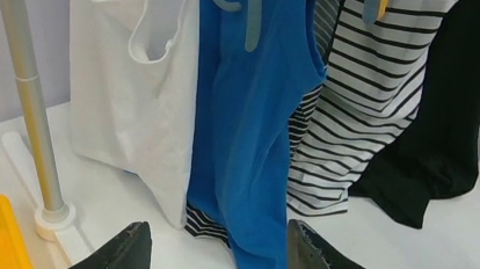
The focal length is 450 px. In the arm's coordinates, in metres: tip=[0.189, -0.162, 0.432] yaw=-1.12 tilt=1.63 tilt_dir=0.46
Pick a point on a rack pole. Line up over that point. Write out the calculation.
Rack pole: pixel (29, 88)
Where the gripper would land: below the image
Gap right in the image ≈ -0.176 m
Gap up in the image ≈ 0.282 m
Image right, in the arm's axes = (cos(yaw), sin(yaw)) = (cos(-1.12), sin(-1.12)) = (0.436, -0.900)
Image up, in the arm's axes = (-sin(yaw), cos(yaw)) = (0.900, 0.436)
Move = gap right × image right + gap up × image up = -0.176 × (0.436, -0.900) + 0.282 × (0.900, 0.436) = (0.177, 0.281) m
Target = tip + move = (0.189, -0.162) + (0.177, 0.281) = (0.366, 0.119) m
Length of the move = √(0.177² + 0.281²) = 0.332 m
Lined up before the move (within 0.02 m)? 0.332 ≥ 0.02, so no
